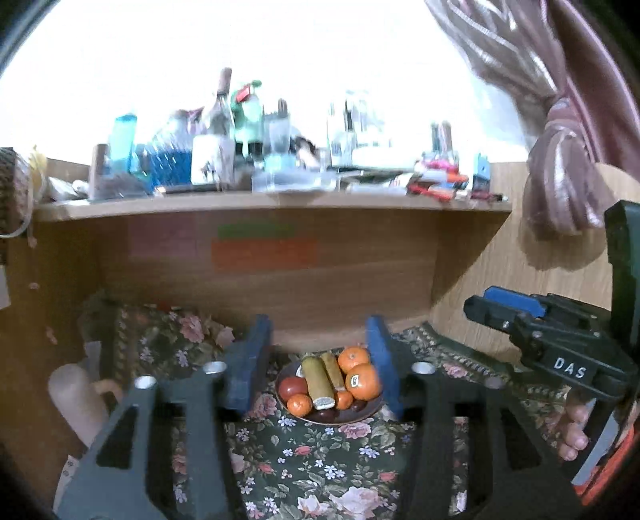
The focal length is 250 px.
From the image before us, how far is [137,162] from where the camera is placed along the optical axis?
0.949 ft

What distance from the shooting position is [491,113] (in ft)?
1.243

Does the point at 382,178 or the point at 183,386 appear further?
the point at 382,178

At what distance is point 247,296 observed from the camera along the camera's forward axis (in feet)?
1.529

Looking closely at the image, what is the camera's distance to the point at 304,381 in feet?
1.183

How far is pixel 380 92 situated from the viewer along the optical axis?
44.5 centimetres

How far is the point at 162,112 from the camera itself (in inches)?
13.30

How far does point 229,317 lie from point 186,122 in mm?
365

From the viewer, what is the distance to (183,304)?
0.430m

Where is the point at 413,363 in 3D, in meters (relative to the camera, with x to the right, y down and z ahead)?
(0.034, 0.038, 0.080)

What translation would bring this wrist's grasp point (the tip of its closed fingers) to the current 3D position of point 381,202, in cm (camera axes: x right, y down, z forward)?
(7.0, -9.9, 13.9)

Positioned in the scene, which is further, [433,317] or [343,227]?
[433,317]

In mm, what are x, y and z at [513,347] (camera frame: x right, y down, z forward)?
(375, 171, 343)

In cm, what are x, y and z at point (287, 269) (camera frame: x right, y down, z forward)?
(-6.4, 2.2, 47.8)

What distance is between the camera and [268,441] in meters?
0.279

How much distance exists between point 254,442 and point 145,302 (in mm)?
339

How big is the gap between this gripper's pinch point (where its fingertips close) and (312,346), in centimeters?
42.6

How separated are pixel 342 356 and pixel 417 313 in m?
0.269

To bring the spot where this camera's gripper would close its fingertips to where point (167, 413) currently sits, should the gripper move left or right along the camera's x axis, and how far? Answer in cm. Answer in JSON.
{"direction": "left", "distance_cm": 4.9}

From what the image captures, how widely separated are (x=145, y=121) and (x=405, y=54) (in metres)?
0.618

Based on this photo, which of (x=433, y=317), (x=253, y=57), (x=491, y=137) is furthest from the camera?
(x=433, y=317)

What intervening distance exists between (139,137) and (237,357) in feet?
1.593

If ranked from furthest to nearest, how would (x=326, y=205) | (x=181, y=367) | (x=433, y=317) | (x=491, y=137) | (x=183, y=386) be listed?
1. (x=433, y=317)
2. (x=491, y=137)
3. (x=181, y=367)
4. (x=326, y=205)
5. (x=183, y=386)

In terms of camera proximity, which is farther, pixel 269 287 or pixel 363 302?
pixel 363 302

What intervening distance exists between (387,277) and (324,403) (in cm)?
31.9

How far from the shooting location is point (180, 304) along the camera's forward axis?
16.85 inches

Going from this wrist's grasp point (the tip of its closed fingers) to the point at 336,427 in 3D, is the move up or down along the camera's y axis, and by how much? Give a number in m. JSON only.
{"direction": "down", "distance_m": 0.224}
